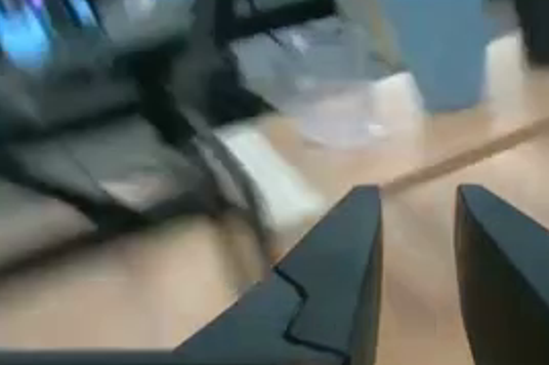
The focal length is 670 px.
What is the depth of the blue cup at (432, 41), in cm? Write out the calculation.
Actual span ~ 7.3 cm
Opposite edges: (399, 47), (488, 32)
Apparent span = sqrt((488 - 399)**2 + (47 - 32)**2) = 90 px
Depth = focal length * actual span / apparent span = 670 * 7.3 / 90 = 54.3 cm
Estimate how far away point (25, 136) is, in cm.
109.2
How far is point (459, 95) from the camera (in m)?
0.541
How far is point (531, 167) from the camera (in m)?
0.758
